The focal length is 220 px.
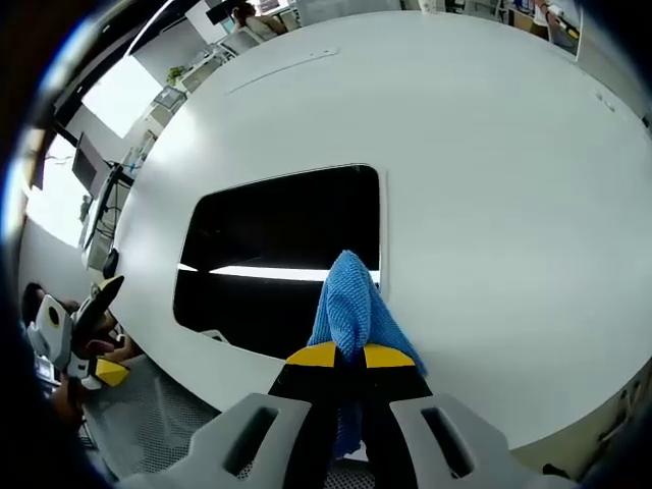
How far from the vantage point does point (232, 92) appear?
0.356 m

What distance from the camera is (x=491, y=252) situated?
4.86 inches

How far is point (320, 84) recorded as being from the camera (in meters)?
0.250

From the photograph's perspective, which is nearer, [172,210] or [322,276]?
[322,276]

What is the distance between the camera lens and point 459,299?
12.1cm

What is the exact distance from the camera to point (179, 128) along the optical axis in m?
0.415

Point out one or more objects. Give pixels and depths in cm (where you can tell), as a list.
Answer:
- cleaning cloth (352, 306): 10.1 cm
- mirror (274, 254)

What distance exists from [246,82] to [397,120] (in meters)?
0.416

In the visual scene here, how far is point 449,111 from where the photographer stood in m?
0.174

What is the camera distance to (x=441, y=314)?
12.2 cm

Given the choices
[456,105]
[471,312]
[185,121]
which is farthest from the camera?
[185,121]

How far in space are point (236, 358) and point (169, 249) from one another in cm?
18.5

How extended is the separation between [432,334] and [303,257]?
0.350ft

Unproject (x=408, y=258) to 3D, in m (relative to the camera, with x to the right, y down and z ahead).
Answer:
(0.048, 0.008, 0.141)

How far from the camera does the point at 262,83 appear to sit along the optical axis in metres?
0.319

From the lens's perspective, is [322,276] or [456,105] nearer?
[322,276]

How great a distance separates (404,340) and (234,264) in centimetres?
15.1

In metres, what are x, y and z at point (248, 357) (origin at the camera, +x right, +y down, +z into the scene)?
(-0.074, 0.091, 0.149)
